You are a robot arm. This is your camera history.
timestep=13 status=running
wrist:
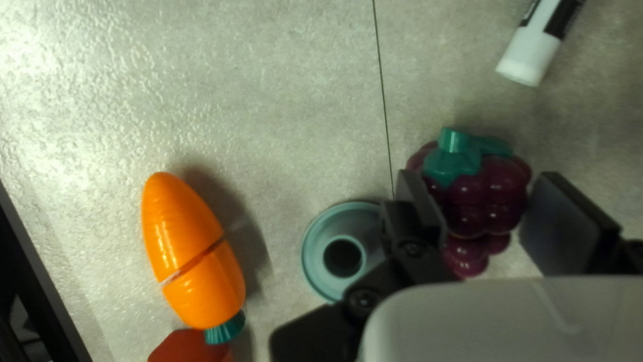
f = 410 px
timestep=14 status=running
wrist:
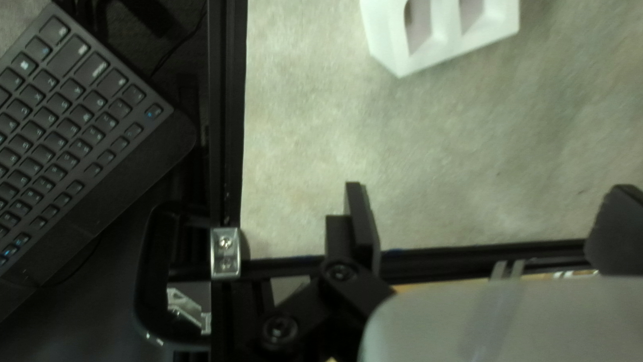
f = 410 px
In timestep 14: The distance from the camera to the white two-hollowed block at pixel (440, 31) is 20.3 cm.
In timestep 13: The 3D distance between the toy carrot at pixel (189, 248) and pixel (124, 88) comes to 7.1 cm.
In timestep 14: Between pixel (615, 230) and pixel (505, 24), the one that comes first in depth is pixel (615, 230).
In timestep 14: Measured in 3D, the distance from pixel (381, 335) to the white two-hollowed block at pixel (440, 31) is 16.9 cm.
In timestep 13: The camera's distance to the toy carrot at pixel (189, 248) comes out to 16.4 cm.
